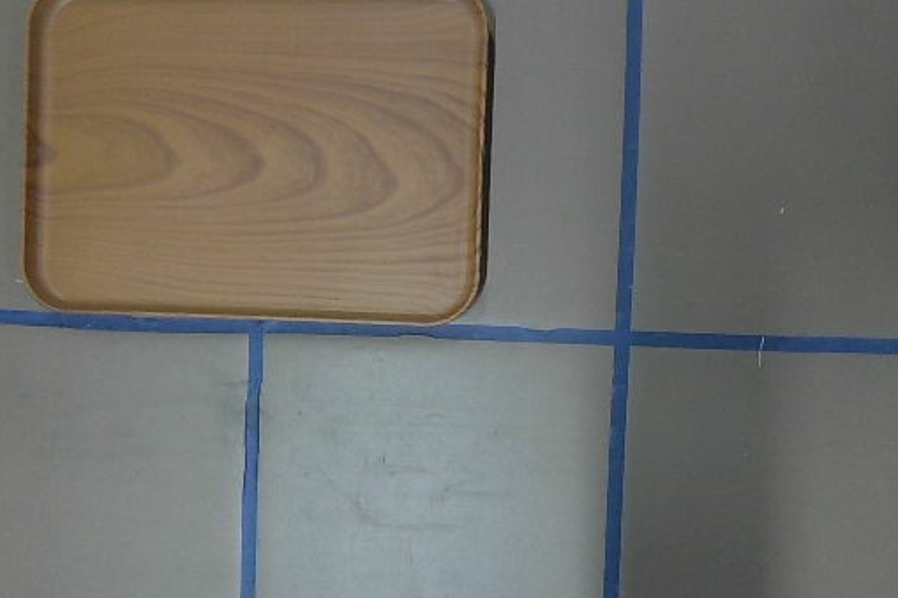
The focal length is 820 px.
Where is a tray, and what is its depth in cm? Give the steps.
Position in the image: (256, 147)
Edge pixels: (28, 142), (484, 152)
Size in the image = √((484 − 28)² + (152 − 142)²) = 456 px
Real size ≈ 30.9 cm
Distance = focal length × real size ÷ size in the image = 820 × 30.9 ÷ 456 = 55.6 cm
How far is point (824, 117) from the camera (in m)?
0.51
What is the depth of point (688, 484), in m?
0.52
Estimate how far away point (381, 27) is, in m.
0.53
